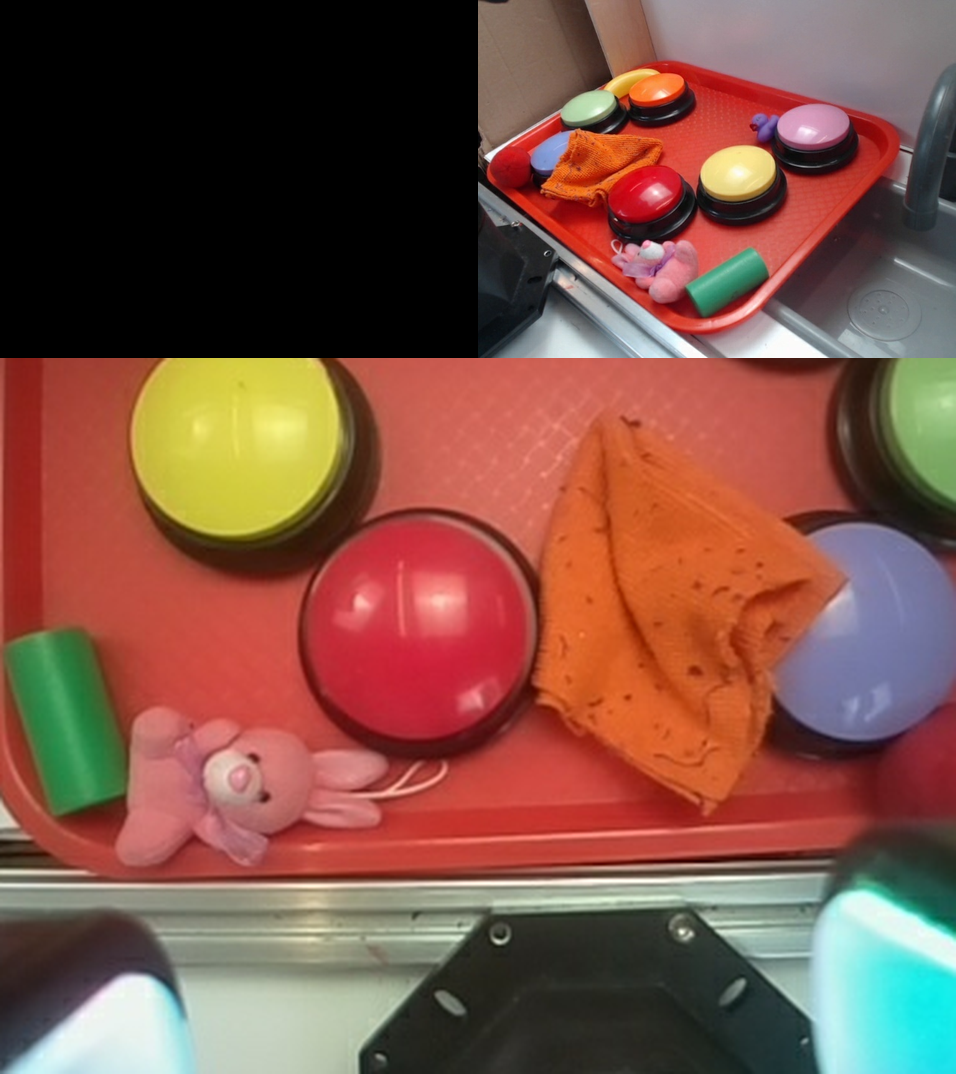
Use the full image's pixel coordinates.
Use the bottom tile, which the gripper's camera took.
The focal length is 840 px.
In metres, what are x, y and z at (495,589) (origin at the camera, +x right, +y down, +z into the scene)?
(0.005, -0.040, 0.268)

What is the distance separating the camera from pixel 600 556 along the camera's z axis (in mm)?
272

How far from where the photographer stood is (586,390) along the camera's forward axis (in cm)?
29.7

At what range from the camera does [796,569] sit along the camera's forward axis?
0.251 m

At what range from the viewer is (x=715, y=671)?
0.263 m

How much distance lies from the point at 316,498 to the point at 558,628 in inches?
3.57

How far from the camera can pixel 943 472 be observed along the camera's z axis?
0.264 m

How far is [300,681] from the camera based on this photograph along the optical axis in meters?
0.300

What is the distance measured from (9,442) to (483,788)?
210 millimetres

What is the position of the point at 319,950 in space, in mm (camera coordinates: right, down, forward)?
(-55, 82, 298)

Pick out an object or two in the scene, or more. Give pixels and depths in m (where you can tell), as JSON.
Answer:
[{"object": "orange mesh cloth", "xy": [668, 605]}, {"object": "red button", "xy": [417, 628], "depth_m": 0.266}, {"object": "yellow button", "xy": [242, 435], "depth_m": 0.268}]

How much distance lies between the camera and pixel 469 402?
0.299m

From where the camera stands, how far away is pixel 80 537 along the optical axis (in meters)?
0.303

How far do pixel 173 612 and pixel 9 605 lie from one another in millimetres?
57

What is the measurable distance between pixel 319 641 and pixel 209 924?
0.360 feet
